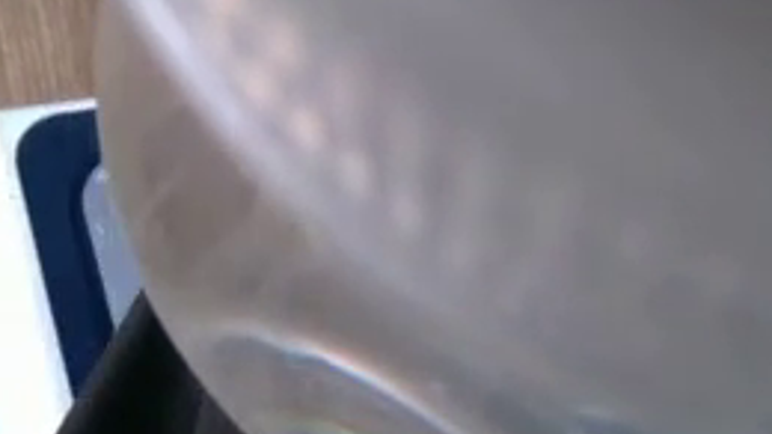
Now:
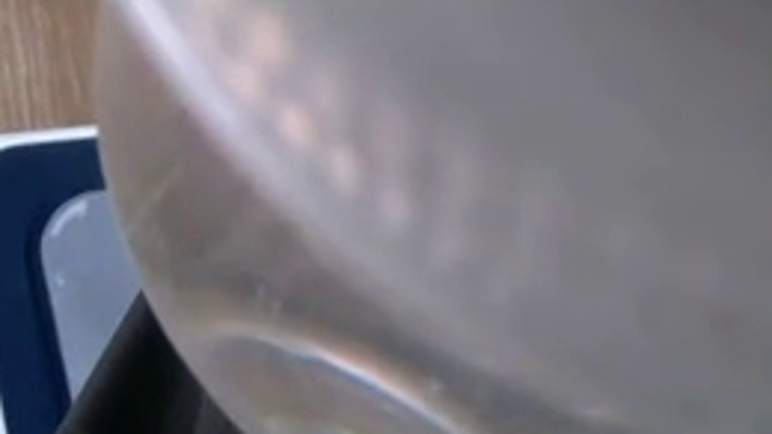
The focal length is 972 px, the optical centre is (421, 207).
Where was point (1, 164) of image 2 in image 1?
[47, 130]
